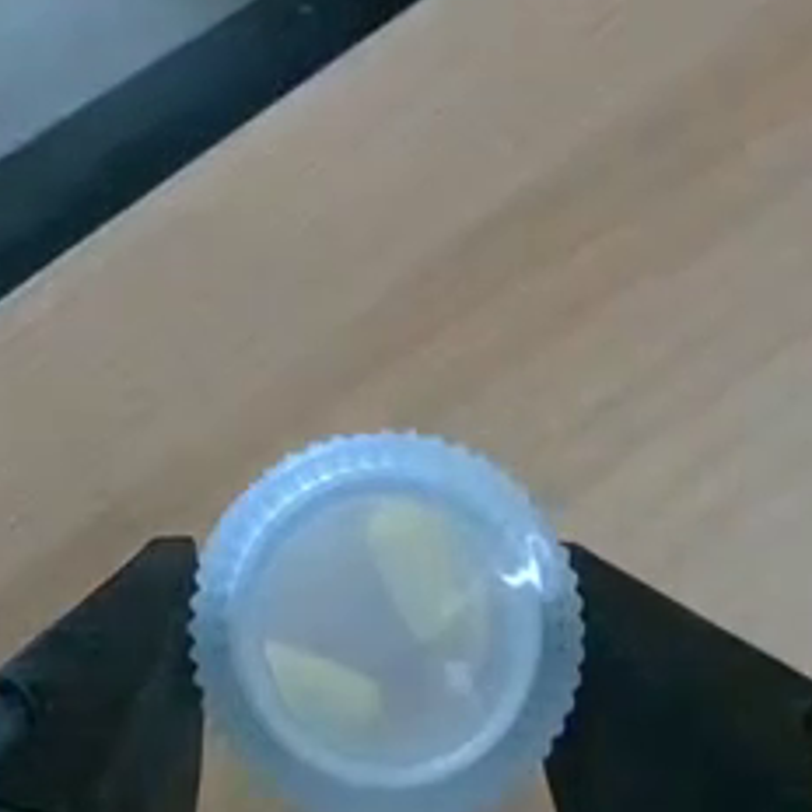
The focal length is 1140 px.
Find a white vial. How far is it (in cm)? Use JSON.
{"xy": [383, 631], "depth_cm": 9.4}
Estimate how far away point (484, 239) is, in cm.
16.0
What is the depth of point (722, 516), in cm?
15.4
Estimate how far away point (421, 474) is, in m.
0.097
